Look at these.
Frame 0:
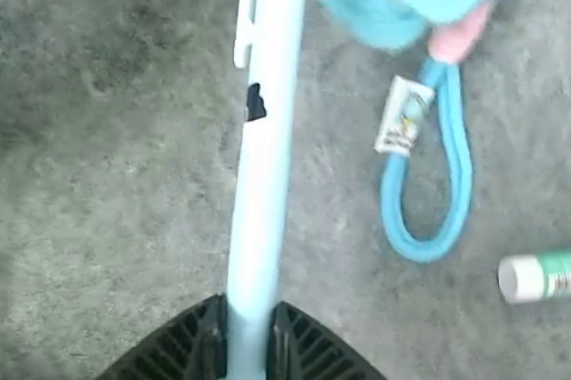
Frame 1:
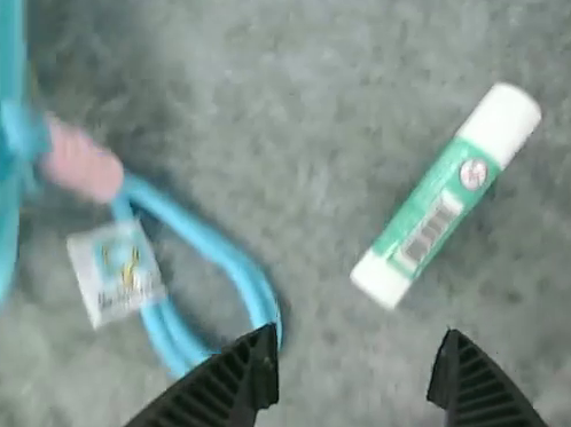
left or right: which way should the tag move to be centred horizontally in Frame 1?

Right

